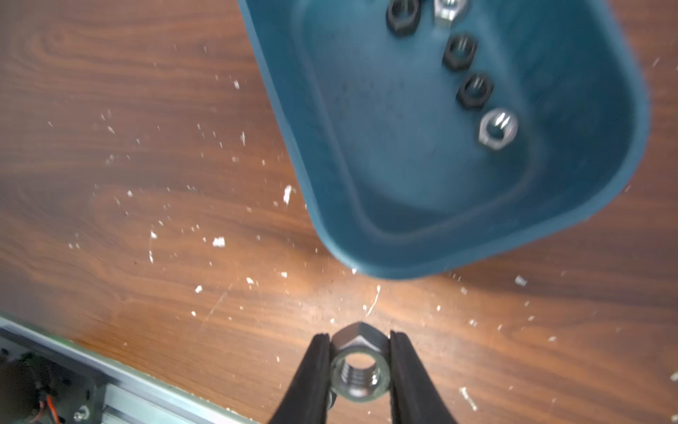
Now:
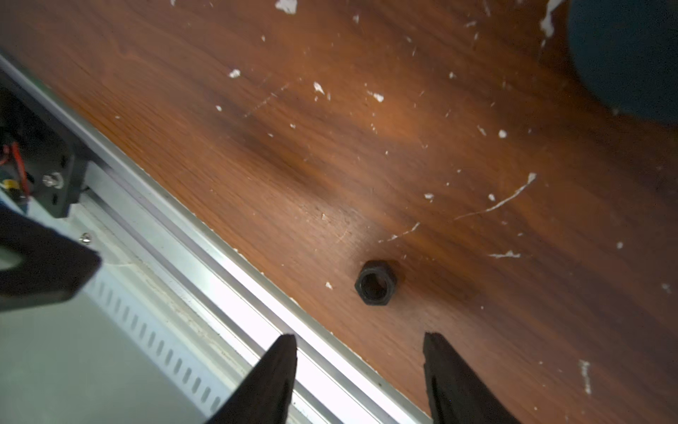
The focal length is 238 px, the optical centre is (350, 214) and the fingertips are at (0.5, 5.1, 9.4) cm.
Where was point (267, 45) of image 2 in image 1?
[214, 266]
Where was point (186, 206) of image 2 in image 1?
[185, 390]
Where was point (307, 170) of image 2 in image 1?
[258, 332]
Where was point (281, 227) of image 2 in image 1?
[254, 379]
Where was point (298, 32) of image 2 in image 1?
[229, 254]
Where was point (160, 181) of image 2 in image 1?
[163, 378]
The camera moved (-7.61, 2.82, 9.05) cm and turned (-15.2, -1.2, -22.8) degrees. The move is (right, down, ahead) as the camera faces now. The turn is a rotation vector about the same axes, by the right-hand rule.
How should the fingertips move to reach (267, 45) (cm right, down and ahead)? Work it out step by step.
Same point in image 1: (214, 266)
Lens distortion: small, but non-square pixels can throw off triangulation
Depth ≈ 14.6 cm
Right of the camera ≈ -5.1 cm
Down from the camera ≈ -9.7 cm
Offset = (right, down, depth) − fingertips = (-5.1, -9.7, 14.6) − (0.5, 5.1, 9.4) = (-5.6, -14.8, 5.2) cm
Between the fingers? no
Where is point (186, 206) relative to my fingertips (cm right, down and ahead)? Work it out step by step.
Same point in image 1: (185, 390)
Lens distortion: small, but non-square pixels can throw off triangulation
Depth ≈ 18.0 cm
Right of the camera = (x − centre x) × depth ÷ focal length = (186 − 350) × 18.0 ÷ 238 = -12.4 cm
Down from the camera = (y − centre y) × depth ÷ focal length = (206 − 214) × 18.0 ÷ 238 = -0.6 cm
Offset = (right, down, depth) − fingertips = (-12.4, -0.6, 18.0) − (0.5, 5.1, 9.4) = (-12.9, -5.7, 8.6) cm
Between the fingers? no
